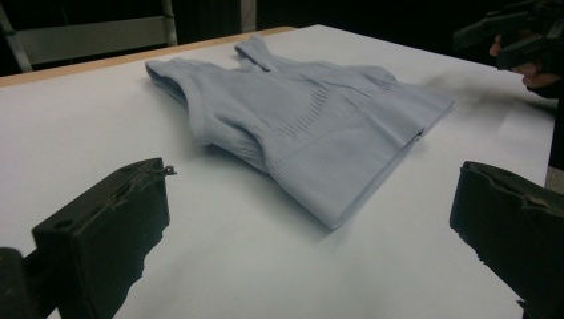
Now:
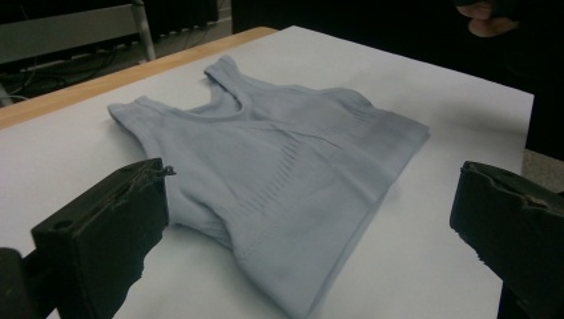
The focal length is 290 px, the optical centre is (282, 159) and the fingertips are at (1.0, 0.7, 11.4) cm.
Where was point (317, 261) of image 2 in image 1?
[347, 183]
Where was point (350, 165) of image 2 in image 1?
[379, 112]
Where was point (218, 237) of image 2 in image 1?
[250, 157]
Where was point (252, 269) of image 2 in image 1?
[284, 175]
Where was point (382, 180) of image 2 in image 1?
[411, 128]
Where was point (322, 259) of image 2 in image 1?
[352, 183]
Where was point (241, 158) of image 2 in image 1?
[273, 98]
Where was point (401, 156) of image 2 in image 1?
[427, 117]
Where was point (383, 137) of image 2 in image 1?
[409, 102]
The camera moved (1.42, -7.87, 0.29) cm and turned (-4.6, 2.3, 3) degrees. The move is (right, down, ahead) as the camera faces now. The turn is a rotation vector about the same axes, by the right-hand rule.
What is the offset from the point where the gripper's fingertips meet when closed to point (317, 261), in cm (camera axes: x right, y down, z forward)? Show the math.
In image 1: (347, 183)
Lens distortion: small
Corrected for the turn = (347, 183) rotated by (4.6, -2.3, -3) degrees = (335, 156)
Parallax in y = 156 - 261 = -105 px
Pixels from centre = 156 - 159 = -3 px
Depth = (focal length * move down - pixels from centre * move ahead) / parallax = (290 * (-7.87) - (-3) * 0.29) / (-105) = (-2282.3 - (-0.87)) / (-105) = -2281.43 / (-105) = 21.7 cm
Right of the camera = (x - centre x) * depth / focal length = (317 - 282) * 21.7 / 290 = 2.6 cm
Down from the camera = (y - centre y) * depth / focal length = (261 - 159) * 21.7 / 290 = 7.6 cm
From the fingertips = (right, down, depth) - fingertips = (2.6, 7.6, 21.7) - (1.0, 0.7, 11.4) = (1.6, 6.9, 10.3) cm
Between the fingers? no
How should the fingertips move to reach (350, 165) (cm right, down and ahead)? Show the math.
In image 1: (379, 112)
Lens distortion: small
Corrected for the turn = (379, 112) rotated by (4.6, -2.3, -3) degrees = (365, 84)
Parallax in y = 84 - 165 = -81 px
Pixels from centre = 84 - 159 = -75 px
Depth = (focal length * move down - pixels from centre * move ahead) / parallax = (290 * (-7.87) - (-75) * 0.29) / (-81) = (-2282.3 - (-21.75)) / (-81) = -2260.55 / (-81) = 27.9 cm
Right of the camera = (x - centre x) * depth / focal length = (350 - 282) * 27.9 / 290 = 6.5 cm
Down from the camera = (y - centre y) * depth / focal length = (165 - 159) * 27.9 / 290 = 0.6 cm
From the fingertips = (right, down, depth) - fingertips = (6.5, 0.6, 27.9) - (1.0, 0.7, 11.4) = (5.5, -0.1, 16.5) cm
Between the fingers? no
